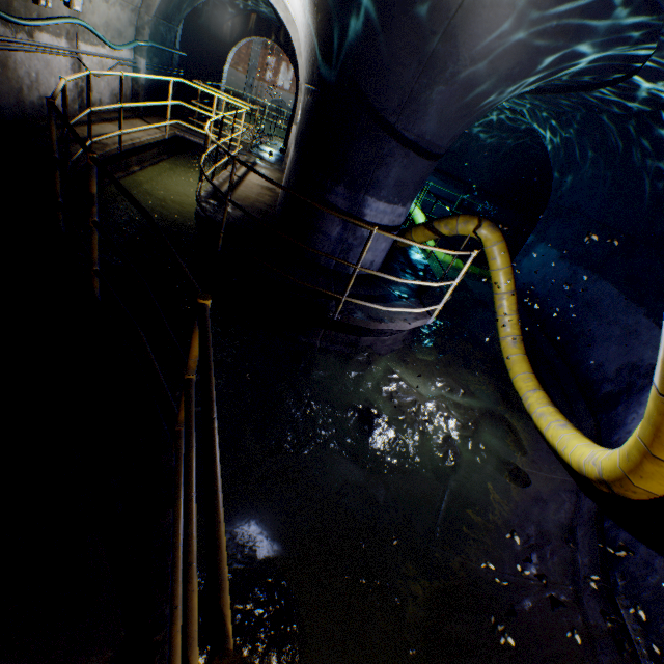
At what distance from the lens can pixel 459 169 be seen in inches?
496

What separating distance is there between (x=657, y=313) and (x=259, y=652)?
7020mm

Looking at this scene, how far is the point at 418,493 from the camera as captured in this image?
3898mm

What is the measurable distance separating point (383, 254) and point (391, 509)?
163 inches

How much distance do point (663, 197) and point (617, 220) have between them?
45.8 inches

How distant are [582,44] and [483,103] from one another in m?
1.08

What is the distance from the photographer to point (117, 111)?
28.3 feet

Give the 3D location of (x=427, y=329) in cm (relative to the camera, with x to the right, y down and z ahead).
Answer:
(198, -5, 686)

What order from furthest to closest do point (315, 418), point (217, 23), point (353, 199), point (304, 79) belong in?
1. point (217, 23)
2. point (304, 79)
3. point (353, 199)
4. point (315, 418)

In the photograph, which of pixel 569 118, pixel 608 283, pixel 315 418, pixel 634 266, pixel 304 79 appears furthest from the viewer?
pixel 569 118

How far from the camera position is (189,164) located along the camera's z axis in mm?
10633

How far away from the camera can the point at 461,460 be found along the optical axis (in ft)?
14.2

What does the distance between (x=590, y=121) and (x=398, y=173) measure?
5134mm

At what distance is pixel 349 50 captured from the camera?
13.1 feet

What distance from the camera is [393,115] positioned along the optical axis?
4.27 metres

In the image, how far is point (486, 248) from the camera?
6480 mm

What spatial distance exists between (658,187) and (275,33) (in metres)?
14.9

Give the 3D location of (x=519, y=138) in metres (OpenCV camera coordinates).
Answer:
(6.35, -6.56, 11.25)

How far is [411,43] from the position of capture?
3.62 m

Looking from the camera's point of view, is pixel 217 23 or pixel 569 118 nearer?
pixel 569 118

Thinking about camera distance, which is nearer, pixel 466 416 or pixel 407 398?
pixel 407 398

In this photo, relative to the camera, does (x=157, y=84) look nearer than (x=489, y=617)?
No

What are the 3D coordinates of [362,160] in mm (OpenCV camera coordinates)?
(429, -2408, 4656)
